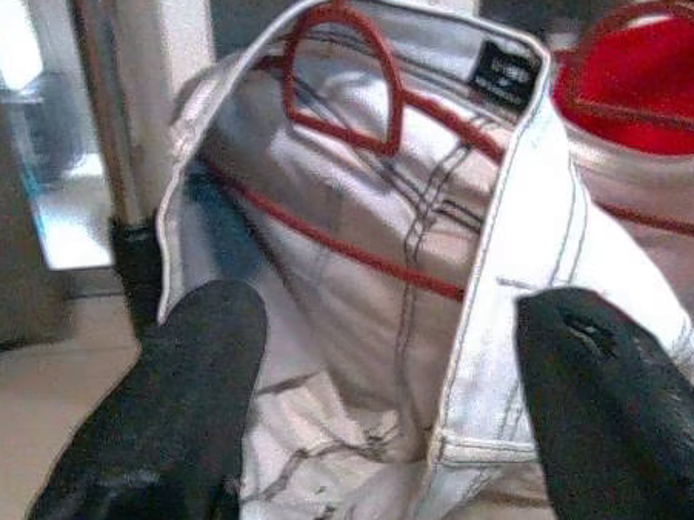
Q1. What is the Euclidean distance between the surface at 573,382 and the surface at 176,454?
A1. 0.049 meters

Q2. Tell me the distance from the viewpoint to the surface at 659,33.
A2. 0.417 meters

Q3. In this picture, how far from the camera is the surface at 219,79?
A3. 0.312 meters

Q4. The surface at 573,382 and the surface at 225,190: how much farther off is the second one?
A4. 0.266 meters

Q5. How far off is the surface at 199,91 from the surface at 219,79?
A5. 0.014 meters

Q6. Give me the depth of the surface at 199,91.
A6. 0.318 meters

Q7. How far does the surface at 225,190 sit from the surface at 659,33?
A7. 0.304 meters

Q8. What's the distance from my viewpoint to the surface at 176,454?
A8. 0.062 meters

